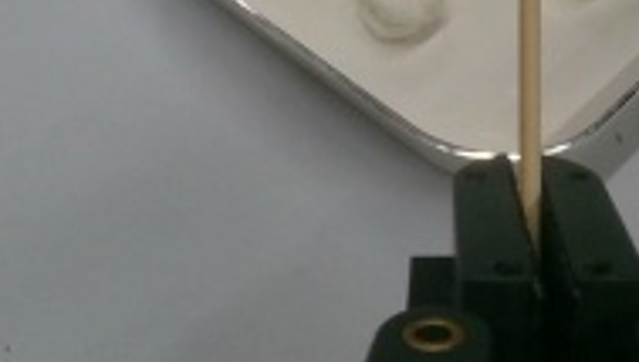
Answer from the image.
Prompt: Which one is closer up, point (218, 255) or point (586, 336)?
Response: Point (586, 336).

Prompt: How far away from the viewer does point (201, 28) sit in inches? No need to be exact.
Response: About 8 inches.

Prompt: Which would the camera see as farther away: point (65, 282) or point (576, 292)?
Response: Point (65, 282).

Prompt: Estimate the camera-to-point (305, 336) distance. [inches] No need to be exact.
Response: About 6 inches.

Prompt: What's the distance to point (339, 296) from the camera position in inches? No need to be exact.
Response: About 6 inches.

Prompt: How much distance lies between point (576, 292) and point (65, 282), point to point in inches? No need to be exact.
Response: About 5 inches.

